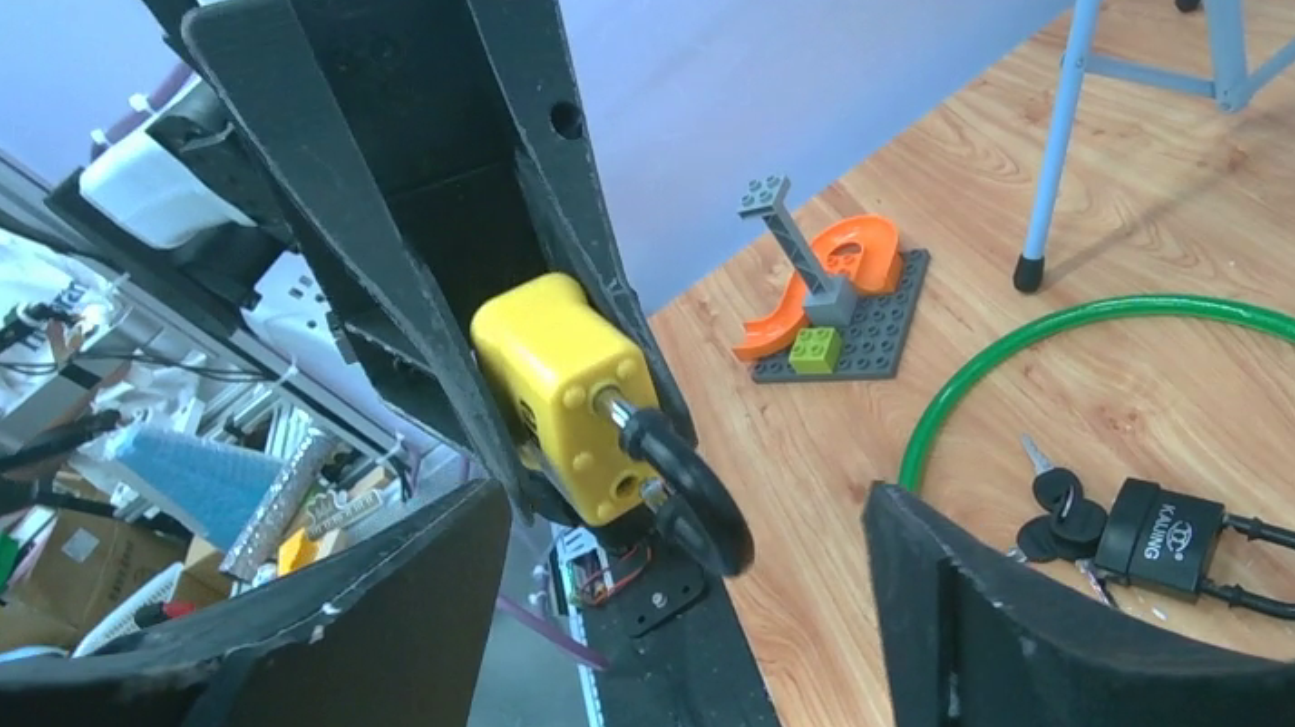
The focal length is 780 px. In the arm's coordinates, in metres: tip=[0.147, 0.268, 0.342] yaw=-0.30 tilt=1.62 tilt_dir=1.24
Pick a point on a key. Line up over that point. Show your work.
Key: at (1056, 483)
Where the gripper would land: (679, 501)
Offset right in the image ≈ 0.060 m
Offset up in the image ≈ 0.194 m
Image right, in the arm's axes = (cos(yaw), sin(yaw)) = (cos(-0.30), sin(-0.30)) = (0.955, -0.296)
Image up, in the arm's axes = (-sin(yaw), cos(yaw)) = (0.296, 0.955)
Move = offset right · image right + offset up · image up = 0.060 · (0.955, -0.296) + 0.194 · (0.296, 0.955) = (0.115, 0.168) m
Target = tip + move = (0.147, 0.268) + (0.115, 0.168) = (0.262, 0.436) m
Distance to move = √(0.115² + 0.168²) = 0.204 m
Already lined up (within 0.02 m)? 0.204 ≥ 0.02, so no
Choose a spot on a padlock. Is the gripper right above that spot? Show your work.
Padlock: at (1163, 528)
Where the gripper would land: (679, 501)
Offset right in the image ≈ 0.101 m
Offset up in the image ≈ 0.137 m (as if seen from straight overhead; perspective puts the point's pixel below the landing spot)
Image right, in the arm's axes = (cos(yaw), sin(yaw)) = (cos(-0.30), sin(-0.30)) = (0.955, -0.296)
Image up, in the arm's axes = (-sin(yaw), cos(yaw)) = (0.296, 0.955)
Move = offset right · image right + offset up · image up = 0.101 · (0.955, -0.296) + 0.137 · (0.296, 0.955) = (0.137, 0.101) m
Target = tip + move = (0.147, 0.268) + (0.137, 0.101) = (0.284, 0.369) m
Distance to move = √(0.137² + 0.101²) = 0.170 m
Lined up (within 0.02 m)? 0.170 ≥ 0.02, so no
